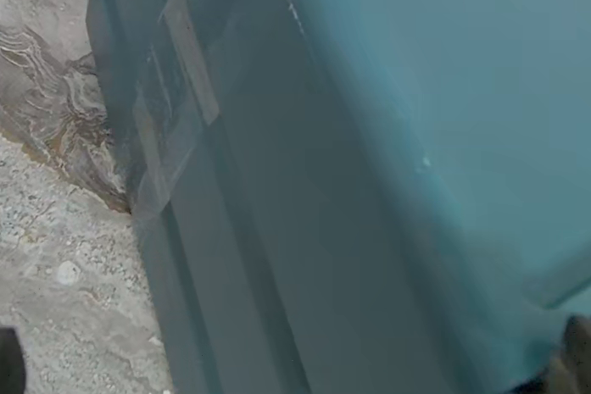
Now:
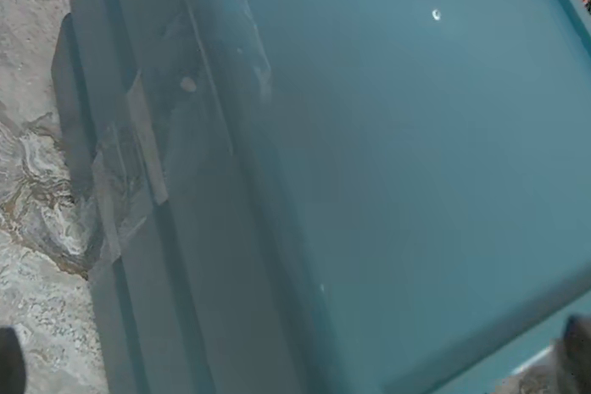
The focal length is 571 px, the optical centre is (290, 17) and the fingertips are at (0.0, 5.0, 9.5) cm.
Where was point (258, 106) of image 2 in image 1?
out of view
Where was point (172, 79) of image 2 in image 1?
out of view
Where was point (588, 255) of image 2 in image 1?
out of view
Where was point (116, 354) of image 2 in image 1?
[168, 298]
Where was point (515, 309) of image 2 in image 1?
out of view
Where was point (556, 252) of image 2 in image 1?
out of view
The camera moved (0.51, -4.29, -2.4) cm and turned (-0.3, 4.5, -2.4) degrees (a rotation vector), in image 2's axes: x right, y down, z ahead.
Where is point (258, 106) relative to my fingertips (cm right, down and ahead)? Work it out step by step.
In image 1: out of view, so can't triangulate
Depth ≈ 15.1 cm
Right of the camera ≈ -0.8 cm
Down from the camera ≈ 2.2 cm
From the fingertips = (right, down, depth) − fingertips = (-0.8, 2.2, 15.1) − (0.0, 5.0, 9.5) = (-0.8, -2.8, 5.6) cm
Between the fingers? no
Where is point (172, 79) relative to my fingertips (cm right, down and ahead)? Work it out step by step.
In image 1: out of view, so can't triangulate
Depth ≈ 17.8 cm
Right of the camera = (x − centre x) × depth ÷ focal length = (172 − 290) × 17.8 ÷ 571 = -3.7 cm
Down from the camera = (y − centre y) × depth ÷ focal length = (79 − 17) × 17.8 ÷ 571 = 1.9 cm
From the fingertips = (right, down, depth) − fingertips = (-3.7, 1.9, 17.8) − (0.0, 5.0, 9.5) = (-3.7, -3.1, 8.3) cm
Between the fingers? no
